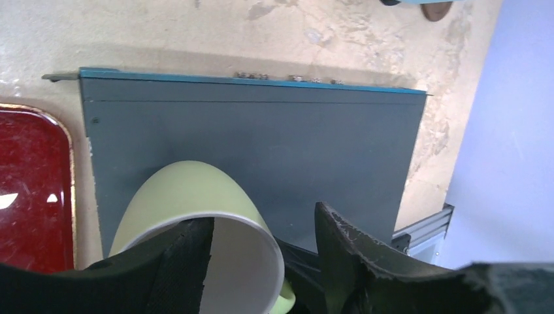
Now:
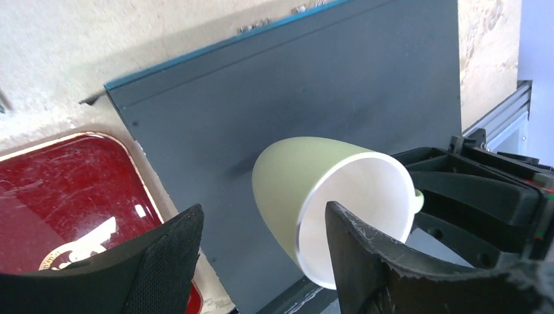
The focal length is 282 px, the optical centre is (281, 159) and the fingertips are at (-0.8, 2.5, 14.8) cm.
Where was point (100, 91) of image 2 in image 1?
[71, 73]
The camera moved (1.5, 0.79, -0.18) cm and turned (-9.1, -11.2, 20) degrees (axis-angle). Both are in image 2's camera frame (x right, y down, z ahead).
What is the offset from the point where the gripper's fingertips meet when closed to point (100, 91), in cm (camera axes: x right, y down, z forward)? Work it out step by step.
Same point in image 1: (71, 73)
Lens distortion: small, but the shift is too small to rely on once the turn is undone
Depth by eye ≈ 23.9 cm
Right of the camera ≈ -15.5 cm
Down from the camera ≈ -5.9 cm
Offset = (right, down, depth) - fingertips = (-15.5, -5.9, 23.9) - (-0.8, 2.5, 14.8) = (-14.7, -8.4, 9.1) cm
If I closed now, would that point be between the fingertips? no
